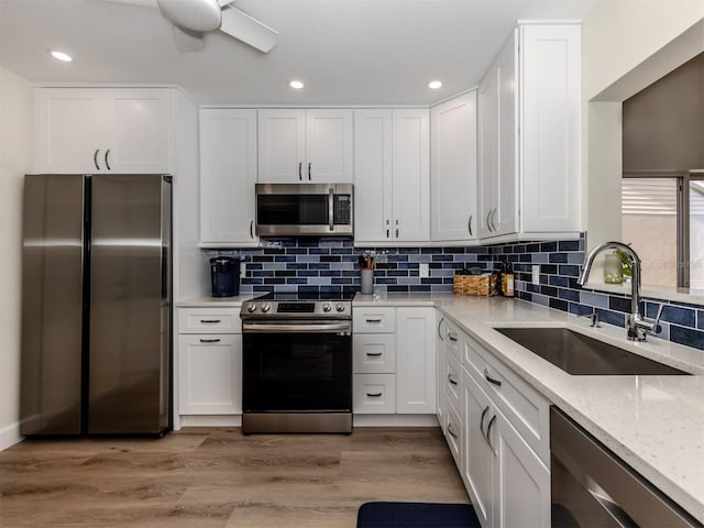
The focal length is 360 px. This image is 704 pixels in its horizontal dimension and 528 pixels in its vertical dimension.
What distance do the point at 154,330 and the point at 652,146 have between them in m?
3.59

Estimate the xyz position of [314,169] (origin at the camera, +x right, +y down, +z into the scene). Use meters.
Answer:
(-0.29, -0.73, 2.81)

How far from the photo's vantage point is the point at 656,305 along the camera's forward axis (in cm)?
135

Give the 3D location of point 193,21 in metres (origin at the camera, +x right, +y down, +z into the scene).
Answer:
(-0.65, -1.00, 1.49)

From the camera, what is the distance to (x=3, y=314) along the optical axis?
2.27 metres

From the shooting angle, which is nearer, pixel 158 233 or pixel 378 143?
pixel 158 233

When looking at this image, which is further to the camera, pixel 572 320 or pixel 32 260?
pixel 32 260

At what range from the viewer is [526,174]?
6.13 ft

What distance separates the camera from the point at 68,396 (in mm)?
2328

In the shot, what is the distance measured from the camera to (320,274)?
121 inches

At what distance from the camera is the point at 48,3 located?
169cm

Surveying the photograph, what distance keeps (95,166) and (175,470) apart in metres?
2.05

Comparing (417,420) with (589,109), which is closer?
(589,109)

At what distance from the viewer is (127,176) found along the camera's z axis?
2344 millimetres

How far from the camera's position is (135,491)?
6.12 ft

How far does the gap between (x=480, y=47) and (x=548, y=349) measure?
5.49 feet

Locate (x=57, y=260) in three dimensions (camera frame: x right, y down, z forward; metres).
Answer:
(-1.90, -0.02, 2.33)

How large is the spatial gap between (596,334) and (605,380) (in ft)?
1.97

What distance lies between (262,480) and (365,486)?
1.83ft

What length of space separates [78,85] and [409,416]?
325 cm

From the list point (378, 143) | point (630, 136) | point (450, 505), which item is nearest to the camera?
point (450, 505)

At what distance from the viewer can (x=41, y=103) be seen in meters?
2.48

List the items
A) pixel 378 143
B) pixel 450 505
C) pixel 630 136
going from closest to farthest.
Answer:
1. pixel 450 505
2. pixel 630 136
3. pixel 378 143
